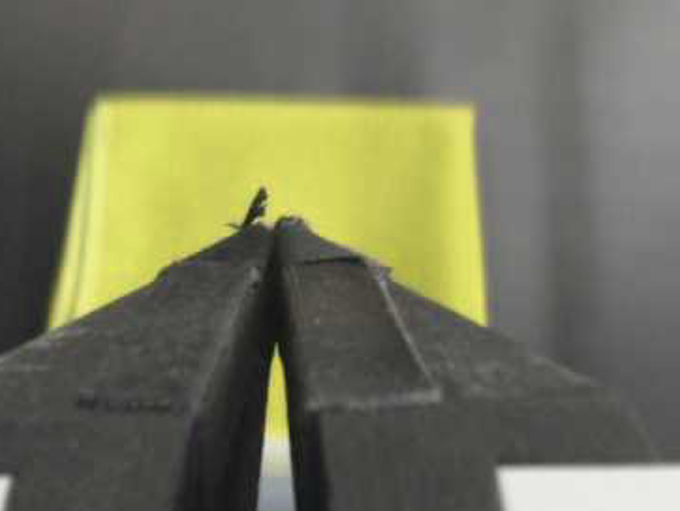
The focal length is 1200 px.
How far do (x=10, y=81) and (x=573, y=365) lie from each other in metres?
0.264

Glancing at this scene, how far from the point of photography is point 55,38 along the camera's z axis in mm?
521

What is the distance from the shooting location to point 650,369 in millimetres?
456

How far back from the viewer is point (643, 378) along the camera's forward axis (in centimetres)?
45.4

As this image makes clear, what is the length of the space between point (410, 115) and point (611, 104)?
8.9 cm

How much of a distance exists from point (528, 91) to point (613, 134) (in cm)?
4.0

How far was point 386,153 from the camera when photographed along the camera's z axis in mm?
488

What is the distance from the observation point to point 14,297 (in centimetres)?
46.1

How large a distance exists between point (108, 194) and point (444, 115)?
0.143m

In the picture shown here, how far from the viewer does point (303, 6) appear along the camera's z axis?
53.4 cm

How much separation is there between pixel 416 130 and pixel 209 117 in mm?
86

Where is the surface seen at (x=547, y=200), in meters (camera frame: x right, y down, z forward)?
(0.085, -0.023, 0.490)

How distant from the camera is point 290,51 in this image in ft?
1.710

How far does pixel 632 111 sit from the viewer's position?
513 millimetres

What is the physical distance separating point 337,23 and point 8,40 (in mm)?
146

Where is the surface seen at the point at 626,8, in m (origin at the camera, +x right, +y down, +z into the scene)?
(0.129, -0.111, 0.539)

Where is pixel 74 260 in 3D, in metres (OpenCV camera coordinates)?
(-0.105, 0.002, 0.469)

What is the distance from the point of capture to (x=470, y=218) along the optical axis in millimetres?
477
